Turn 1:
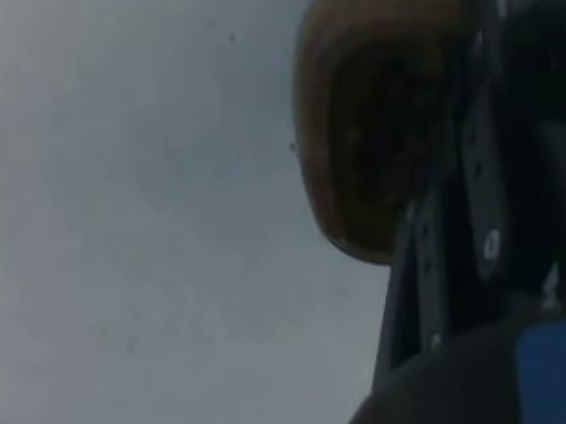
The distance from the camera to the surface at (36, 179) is 40.8 cm.
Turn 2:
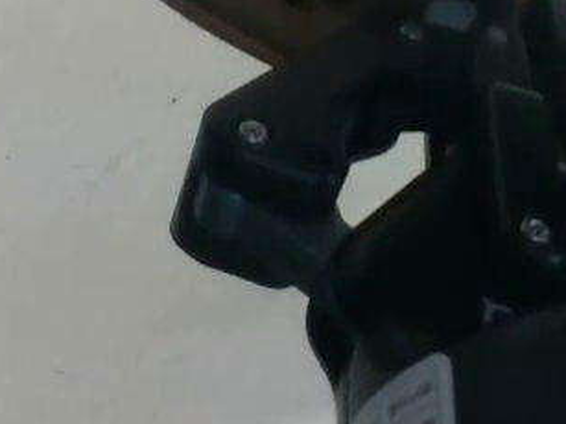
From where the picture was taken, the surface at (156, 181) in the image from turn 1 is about 40.4 cm away.
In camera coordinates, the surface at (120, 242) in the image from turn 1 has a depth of 43.4 cm.
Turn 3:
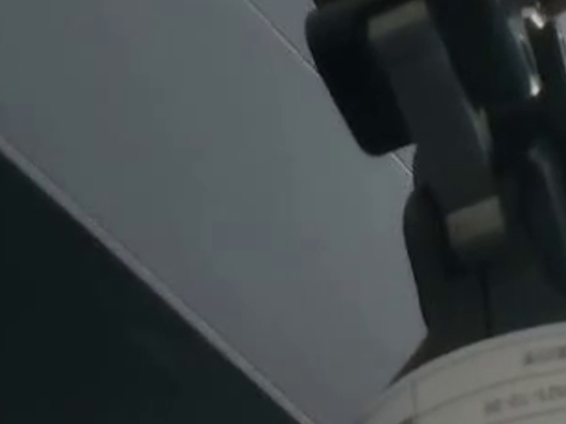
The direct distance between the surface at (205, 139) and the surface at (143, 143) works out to 8.6 cm.
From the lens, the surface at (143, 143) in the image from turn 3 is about 150.7 cm away.
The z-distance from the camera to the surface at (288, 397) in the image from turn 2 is 76.9 cm.
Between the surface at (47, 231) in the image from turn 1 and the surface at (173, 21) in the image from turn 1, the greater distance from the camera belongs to the surface at (47, 231) in the image from turn 1.
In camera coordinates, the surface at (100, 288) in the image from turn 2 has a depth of 58.7 cm.
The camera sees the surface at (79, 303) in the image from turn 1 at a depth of 46.9 cm.
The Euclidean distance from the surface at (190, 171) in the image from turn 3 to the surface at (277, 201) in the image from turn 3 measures 12.3 cm.
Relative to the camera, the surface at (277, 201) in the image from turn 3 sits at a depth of 151.3 cm.
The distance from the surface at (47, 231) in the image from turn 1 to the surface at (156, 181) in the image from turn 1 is 5.4 cm.
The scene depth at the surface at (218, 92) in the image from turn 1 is 36.7 cm.
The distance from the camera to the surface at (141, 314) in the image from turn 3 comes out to 158.0 cm.
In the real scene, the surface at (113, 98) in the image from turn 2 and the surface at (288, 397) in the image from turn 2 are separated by 33.9 cm, point to point.
